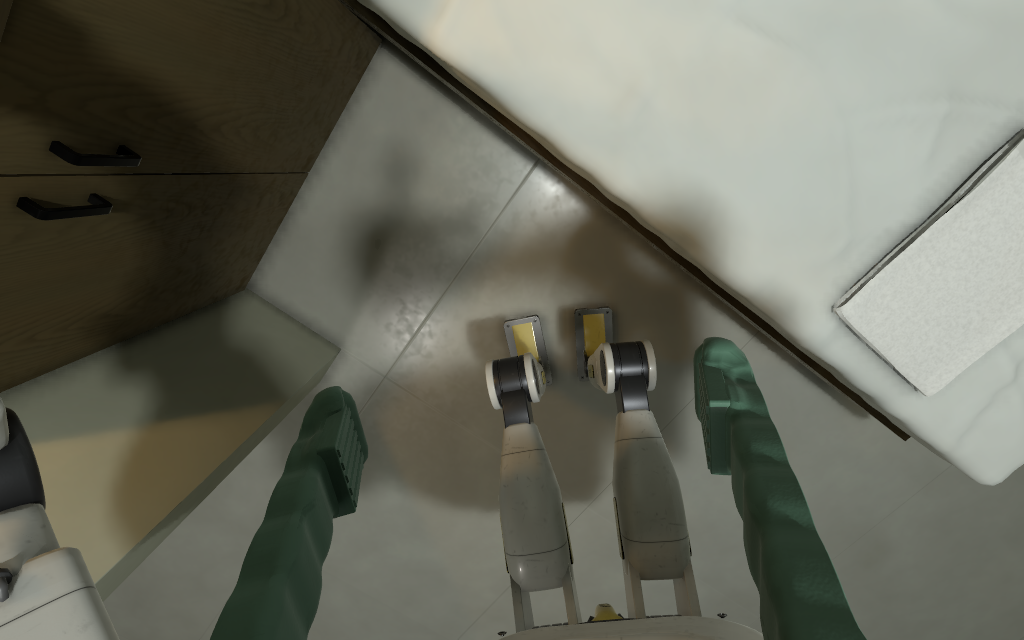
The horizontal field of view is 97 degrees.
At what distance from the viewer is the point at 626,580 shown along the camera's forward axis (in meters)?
0.734

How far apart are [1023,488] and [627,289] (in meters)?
1.455

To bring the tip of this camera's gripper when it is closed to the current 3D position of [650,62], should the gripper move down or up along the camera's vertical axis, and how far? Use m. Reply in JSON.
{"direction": "up", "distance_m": 0.412}

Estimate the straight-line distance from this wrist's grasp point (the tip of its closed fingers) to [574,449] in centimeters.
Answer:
136.3

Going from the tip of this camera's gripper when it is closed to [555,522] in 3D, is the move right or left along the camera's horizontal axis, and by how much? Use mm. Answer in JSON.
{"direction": "right", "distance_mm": 64}

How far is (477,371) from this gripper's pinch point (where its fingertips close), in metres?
1.230

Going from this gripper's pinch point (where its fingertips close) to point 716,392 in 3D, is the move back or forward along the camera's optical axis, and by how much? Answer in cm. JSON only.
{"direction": "back", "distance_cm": 4.1}

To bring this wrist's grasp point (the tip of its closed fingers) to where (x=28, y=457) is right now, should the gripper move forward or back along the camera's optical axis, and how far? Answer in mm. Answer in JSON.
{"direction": "forward", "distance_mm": 191}

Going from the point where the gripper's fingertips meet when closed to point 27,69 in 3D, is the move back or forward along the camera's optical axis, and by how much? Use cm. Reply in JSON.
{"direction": "forward", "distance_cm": 28.2}

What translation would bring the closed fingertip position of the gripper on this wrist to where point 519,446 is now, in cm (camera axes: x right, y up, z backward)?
(0.8, -18.4, -59.9)

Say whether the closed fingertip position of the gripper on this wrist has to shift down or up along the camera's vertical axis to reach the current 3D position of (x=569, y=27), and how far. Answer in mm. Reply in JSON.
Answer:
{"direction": "up", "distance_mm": 458}

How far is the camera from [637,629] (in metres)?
0.557

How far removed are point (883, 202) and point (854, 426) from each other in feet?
3.193

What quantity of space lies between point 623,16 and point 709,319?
2.917 feet

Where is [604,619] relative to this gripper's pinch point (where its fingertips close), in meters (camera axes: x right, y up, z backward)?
(0.128, -0.397, -0.476)

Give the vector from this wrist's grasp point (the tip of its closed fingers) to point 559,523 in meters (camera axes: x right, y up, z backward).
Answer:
(0.071, -0.291, -0.545)

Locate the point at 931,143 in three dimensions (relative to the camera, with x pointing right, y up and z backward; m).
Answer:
(0.635, 0.267, -0.690)

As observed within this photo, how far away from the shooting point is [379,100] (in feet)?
3.823

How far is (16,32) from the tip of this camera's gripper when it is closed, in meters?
0.613

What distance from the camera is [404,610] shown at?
1.708m
